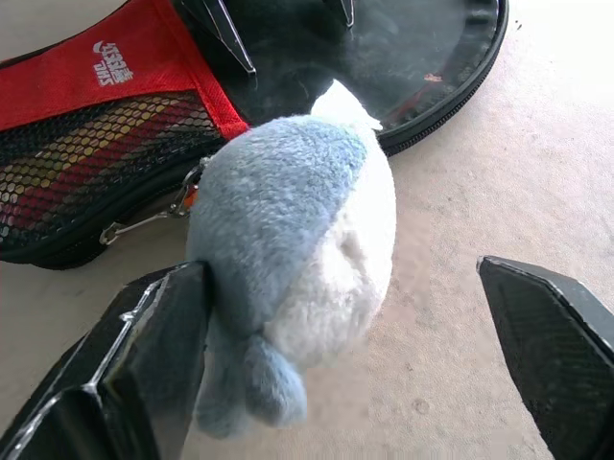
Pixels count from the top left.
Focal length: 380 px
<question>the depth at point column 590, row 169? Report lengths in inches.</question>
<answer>6.0</answer>
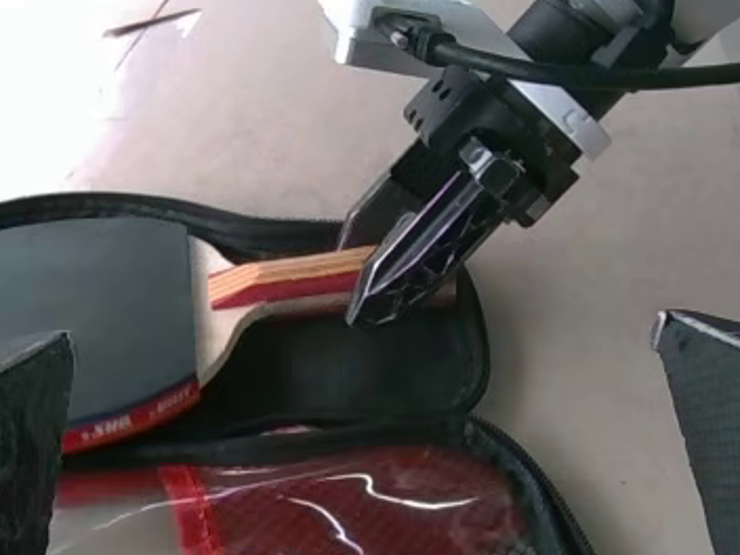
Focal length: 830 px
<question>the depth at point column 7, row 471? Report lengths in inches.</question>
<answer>3.0</answer>
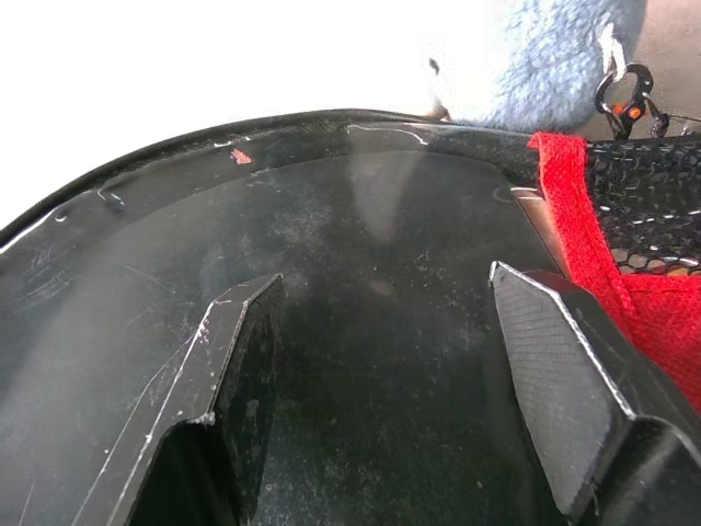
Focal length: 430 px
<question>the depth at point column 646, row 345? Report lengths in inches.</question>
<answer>3.1</answer>
